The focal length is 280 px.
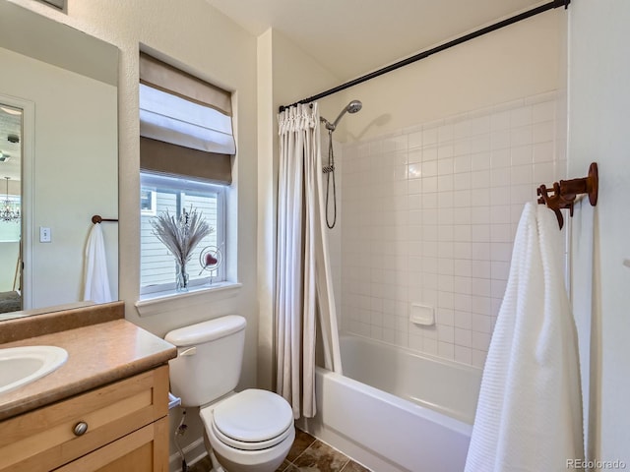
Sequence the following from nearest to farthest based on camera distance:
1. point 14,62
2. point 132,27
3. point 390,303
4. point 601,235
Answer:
1. point 601,235
2. point 14,62
3. point 132,27
4. point 390,303

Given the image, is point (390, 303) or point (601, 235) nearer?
point (601, 235)

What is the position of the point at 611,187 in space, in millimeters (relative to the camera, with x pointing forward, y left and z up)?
(475, -509, 84)

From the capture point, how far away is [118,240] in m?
1.30

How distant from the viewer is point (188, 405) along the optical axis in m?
1.36

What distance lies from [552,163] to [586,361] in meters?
1.43

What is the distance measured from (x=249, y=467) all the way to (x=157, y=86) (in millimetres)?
1880

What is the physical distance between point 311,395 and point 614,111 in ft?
5.78

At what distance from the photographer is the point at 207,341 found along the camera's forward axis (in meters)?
1.38

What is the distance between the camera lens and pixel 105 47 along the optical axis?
1253 millimetres

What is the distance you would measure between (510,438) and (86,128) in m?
1.77

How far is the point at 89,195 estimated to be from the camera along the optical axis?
3.97ft

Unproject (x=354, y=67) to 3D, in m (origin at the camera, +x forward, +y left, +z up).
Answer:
(2.28, -0.33, 1.39)

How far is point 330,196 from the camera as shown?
2.43 metres

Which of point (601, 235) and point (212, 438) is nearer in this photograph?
point (601, 235)

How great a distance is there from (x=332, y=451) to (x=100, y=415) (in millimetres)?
1351

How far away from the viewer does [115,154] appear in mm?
1271

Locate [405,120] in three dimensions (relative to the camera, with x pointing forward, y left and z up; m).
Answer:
(2.15, -0.70, 0.90)

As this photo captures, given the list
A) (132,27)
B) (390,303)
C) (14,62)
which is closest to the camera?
(14,62)

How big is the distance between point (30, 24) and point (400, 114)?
2.10 m

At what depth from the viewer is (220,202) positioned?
185 centimetres

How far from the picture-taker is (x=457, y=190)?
6.31 ft

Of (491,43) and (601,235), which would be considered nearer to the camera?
(601,235)
